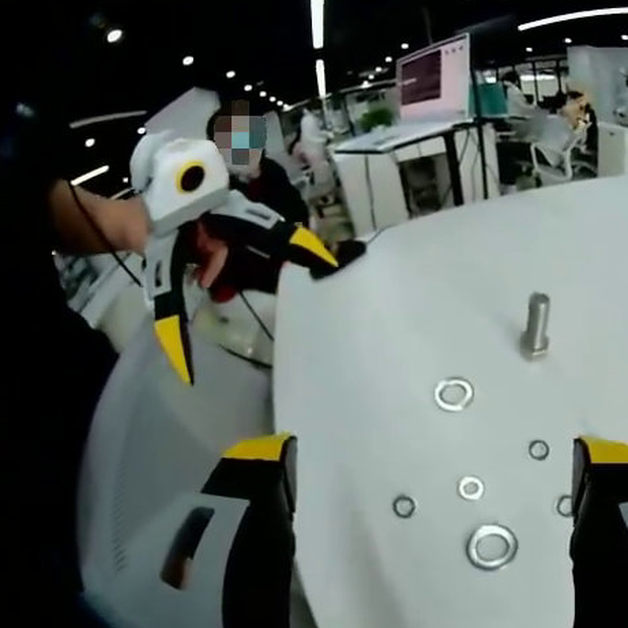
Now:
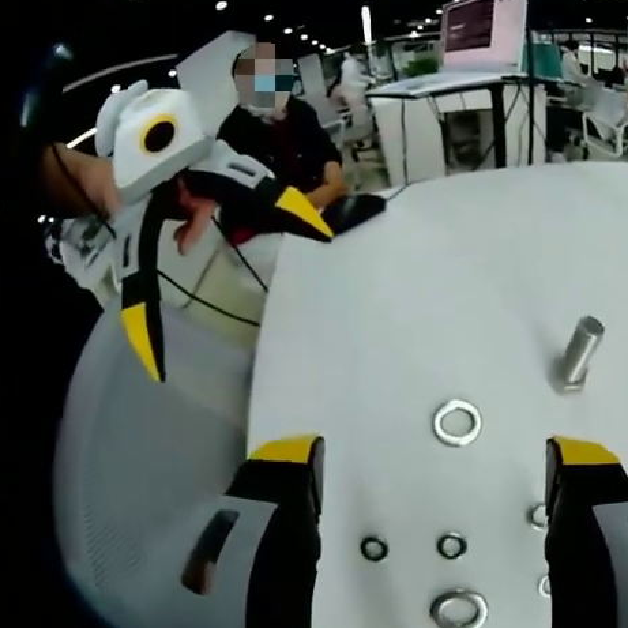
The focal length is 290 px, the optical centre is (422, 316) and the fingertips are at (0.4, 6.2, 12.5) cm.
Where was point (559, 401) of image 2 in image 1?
[530, 366]
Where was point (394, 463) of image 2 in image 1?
[408, 432]
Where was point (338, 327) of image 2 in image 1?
[346, 339]
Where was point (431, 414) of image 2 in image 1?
[431, 390]
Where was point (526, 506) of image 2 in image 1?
[526, 445]
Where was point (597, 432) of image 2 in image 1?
[568, 389]
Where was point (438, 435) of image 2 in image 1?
[439, 405]
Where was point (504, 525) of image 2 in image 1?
[511, 464]
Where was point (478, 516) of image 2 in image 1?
[488, 461]
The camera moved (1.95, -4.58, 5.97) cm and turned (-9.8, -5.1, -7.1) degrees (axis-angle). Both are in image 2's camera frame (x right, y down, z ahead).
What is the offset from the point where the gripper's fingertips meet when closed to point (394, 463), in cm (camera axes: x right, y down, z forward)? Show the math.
In image 1: (408, 432)
Lens distortion: too large to triangulate
Depth by eye ≈ 18.1 cm
Right of the camera ≈ -1.9 cm
Down from the camera ≈ 10.2 cm
From the fingertips = (right, down, depth) - fingertips = (-1.9, 10.2, 18.1) - (0.4, 6.2, 12.5) = (-2.3, 4.0, 5.6) cm
If I closed now, would that point be between the fingertips? no
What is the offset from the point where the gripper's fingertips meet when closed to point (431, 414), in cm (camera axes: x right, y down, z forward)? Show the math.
In image 1: (431, 390)
Lens distortion: small
Corrected for the turn = (431, 390) rotated by (9.8, 5.1, 7.1) degrees = (450, 341)
Parallax in y = 341 - 414 = -73 px
Pixels from centre = 341 - 316 = 25 px
Depth = (focal length × move down - pixels from centre × move ahead) / parallax = (290 × (-4.58) - 25 × 5.97) / (-73) = (-1328.2 - 149.25) / (-73) = -1477.45 / (-73) = 20.2 cm
Right of the camera ≈ 0.7 cm
Down from the camera ≈ 7.2 cm
From the fingertips = (right, down, depth) - fingertips = (0.7, 7.2, 20.2) - (0.4, 6.2, 12.5) = (0.3, 1.0, 7.7) cm
If I closed now, would that point be between the fingertips? no
